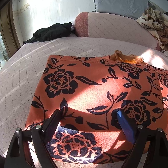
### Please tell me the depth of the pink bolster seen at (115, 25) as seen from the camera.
I'd say 418 mm.

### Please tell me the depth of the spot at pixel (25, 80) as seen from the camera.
I'd say 198 mm.

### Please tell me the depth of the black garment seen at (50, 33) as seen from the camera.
I'd say 399 mm.

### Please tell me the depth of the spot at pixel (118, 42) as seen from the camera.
I'd say 405 mm.

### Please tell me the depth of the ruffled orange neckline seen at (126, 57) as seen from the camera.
I'd say 240 mm.

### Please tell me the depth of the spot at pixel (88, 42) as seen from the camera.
I'd say 374 mm.

